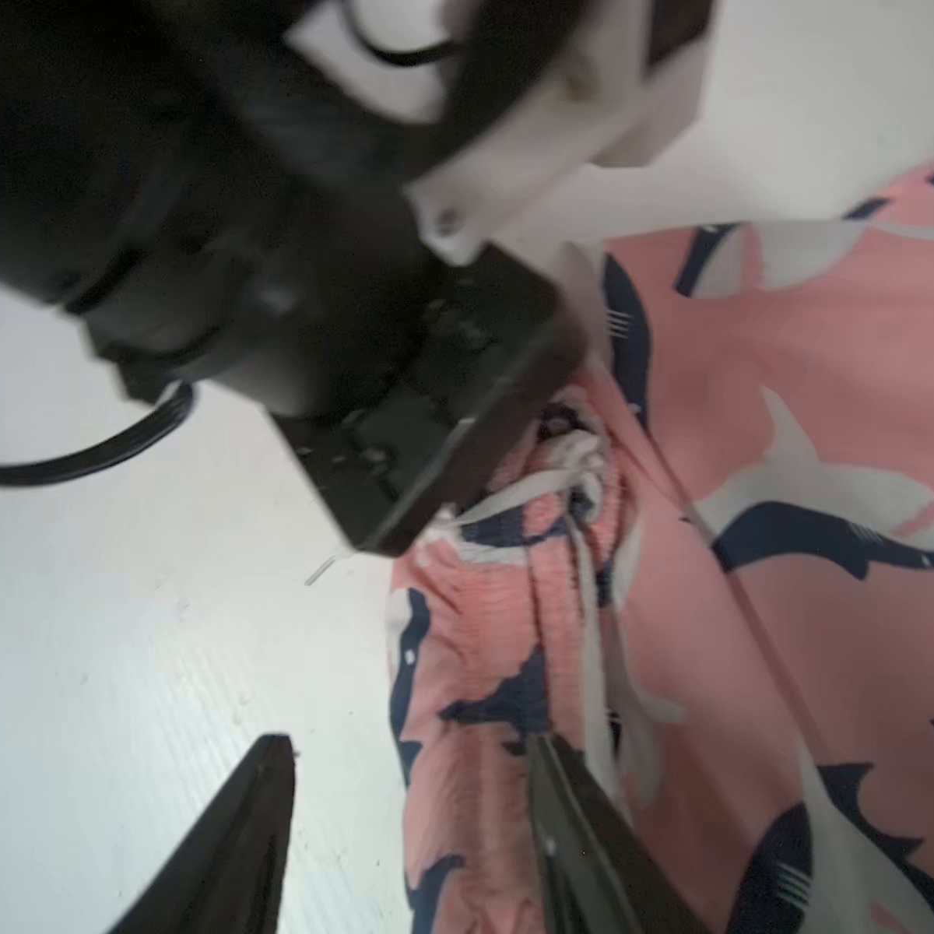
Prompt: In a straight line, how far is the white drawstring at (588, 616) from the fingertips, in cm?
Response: 8.3 cm

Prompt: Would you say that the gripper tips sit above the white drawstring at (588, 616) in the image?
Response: no

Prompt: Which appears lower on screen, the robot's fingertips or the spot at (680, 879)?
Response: the spot at (680, 879)

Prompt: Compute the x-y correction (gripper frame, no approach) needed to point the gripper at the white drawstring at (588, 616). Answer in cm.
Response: right 5.4 cm, then down 2.0 cm

